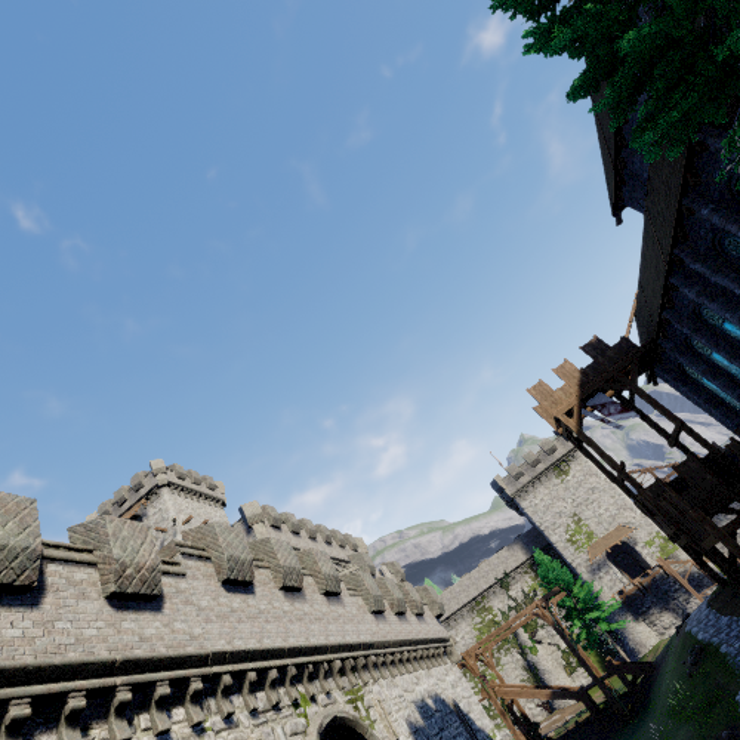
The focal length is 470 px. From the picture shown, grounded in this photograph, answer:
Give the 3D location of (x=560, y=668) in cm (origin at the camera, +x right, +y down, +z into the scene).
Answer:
(2080, 3341, 5292)

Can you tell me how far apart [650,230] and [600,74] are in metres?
14.1

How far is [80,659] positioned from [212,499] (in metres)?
49.5

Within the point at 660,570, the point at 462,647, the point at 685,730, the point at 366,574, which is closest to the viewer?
the point at 685,730

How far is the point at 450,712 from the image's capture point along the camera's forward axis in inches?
857

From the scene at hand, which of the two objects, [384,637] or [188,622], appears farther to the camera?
[384,637]

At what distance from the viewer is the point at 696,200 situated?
18.9 m

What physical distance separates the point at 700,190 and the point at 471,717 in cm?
2552

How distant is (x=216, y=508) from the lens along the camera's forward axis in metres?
54.2

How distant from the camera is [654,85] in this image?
1100 centimetres

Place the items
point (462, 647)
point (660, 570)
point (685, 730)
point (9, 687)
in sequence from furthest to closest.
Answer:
point (462, 647) → point (660, 570) → point (685, 730) → point (9, 687)

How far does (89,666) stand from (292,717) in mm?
6670

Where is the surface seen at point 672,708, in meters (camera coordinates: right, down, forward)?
(11.62, 13.23, 18.79)

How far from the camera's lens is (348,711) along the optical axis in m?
14.7

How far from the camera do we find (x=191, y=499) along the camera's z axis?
50689 millimetres

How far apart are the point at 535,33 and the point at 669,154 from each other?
439 cm

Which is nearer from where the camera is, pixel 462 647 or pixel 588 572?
pixel 588 572

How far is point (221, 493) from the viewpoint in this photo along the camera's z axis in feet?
185

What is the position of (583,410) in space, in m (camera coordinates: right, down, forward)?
(12.31, 2.56, 28.86)

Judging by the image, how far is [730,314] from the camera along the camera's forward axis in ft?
70.6

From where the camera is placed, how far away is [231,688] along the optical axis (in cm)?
1110

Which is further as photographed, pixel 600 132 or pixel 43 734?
pixel 600 132

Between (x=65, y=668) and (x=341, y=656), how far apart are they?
34.5ft
